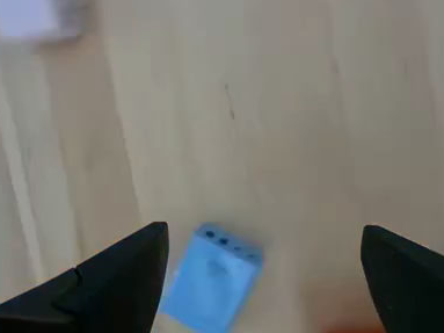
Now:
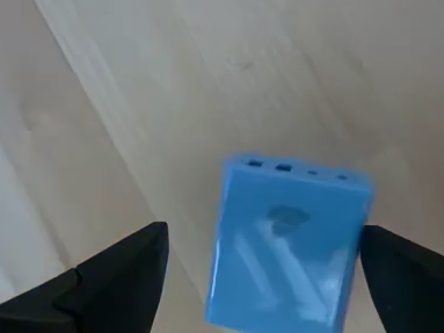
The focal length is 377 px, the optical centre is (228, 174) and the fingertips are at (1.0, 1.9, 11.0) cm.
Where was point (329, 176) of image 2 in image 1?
[244, 254]
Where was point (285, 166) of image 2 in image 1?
[224, 239]
